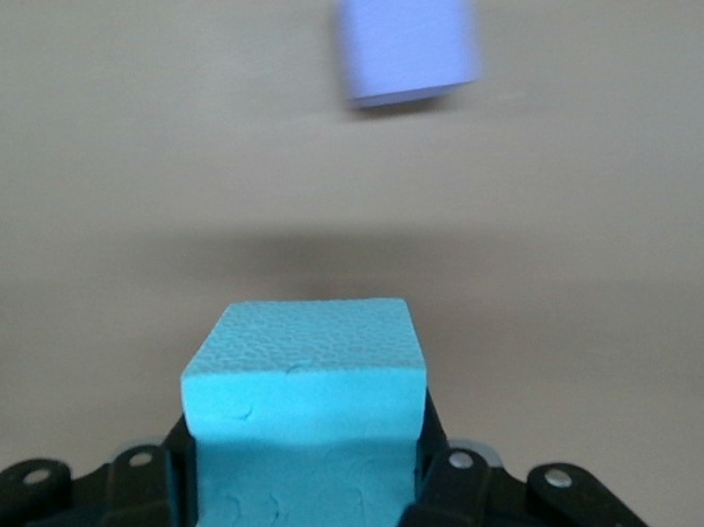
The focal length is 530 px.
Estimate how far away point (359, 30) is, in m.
0.259
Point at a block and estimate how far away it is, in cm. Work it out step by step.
Position in the image: (303, 393)
Endpoints: (185, 415), (421, 415)
Apparent size = 421 - 185 = 236 px
Actual size ≈ 5.7 cm
Distance from the camera = focal length * actual size / apparent size = 530 * 5.7 / 236 = 12.8 cm
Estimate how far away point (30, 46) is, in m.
0.307
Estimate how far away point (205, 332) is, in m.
0.332
